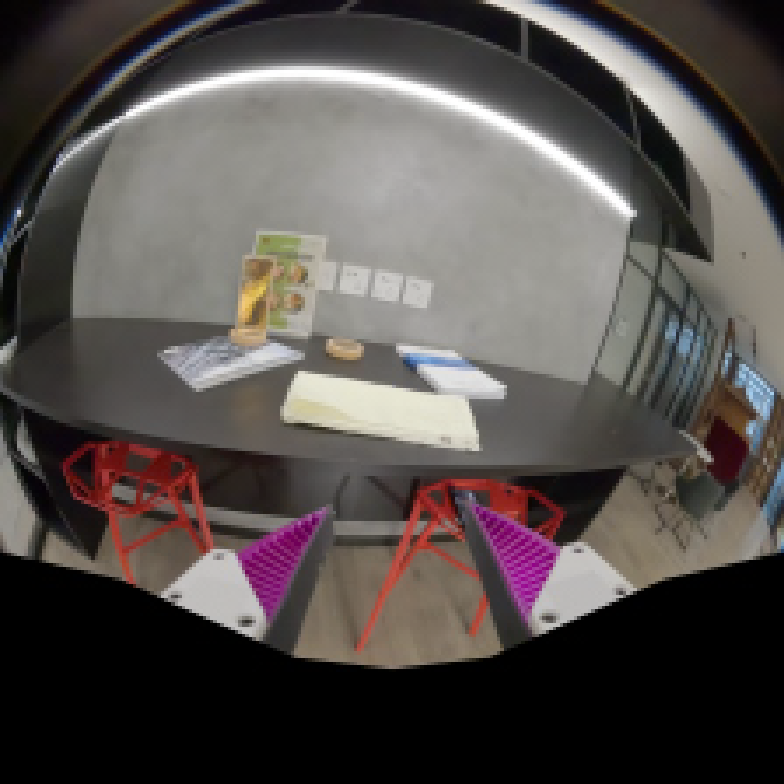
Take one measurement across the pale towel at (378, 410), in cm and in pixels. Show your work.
Physical size ≈ 34.0 cm
Edge pixels: (287, 396), (474, 426)
Apparent size = √((474 − 287)² + (426 − 396)²) = 189 px
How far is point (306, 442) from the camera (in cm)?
44.5
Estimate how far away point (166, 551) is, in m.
0.99
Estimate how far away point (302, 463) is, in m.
0.42
